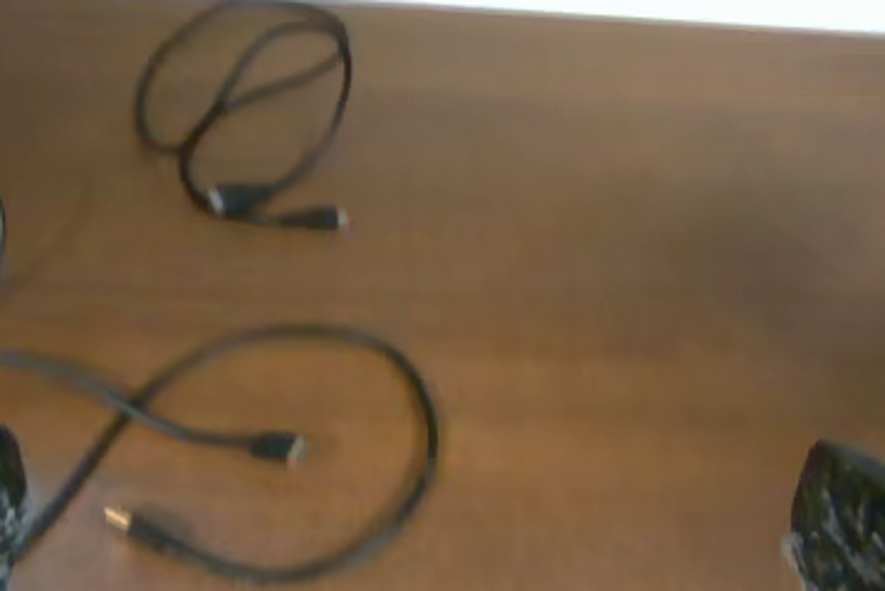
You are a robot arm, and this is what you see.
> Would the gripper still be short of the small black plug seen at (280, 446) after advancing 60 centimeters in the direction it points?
nope
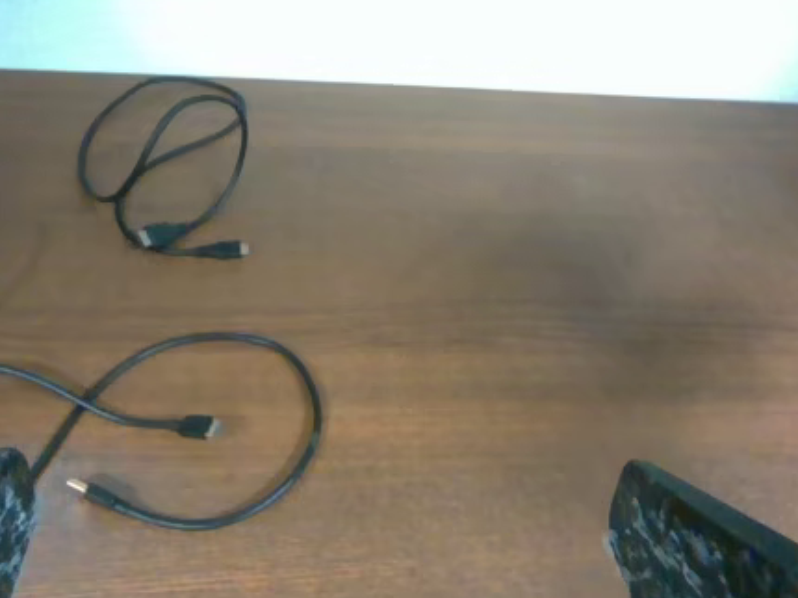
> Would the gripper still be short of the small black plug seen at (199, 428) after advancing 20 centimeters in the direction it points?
yep
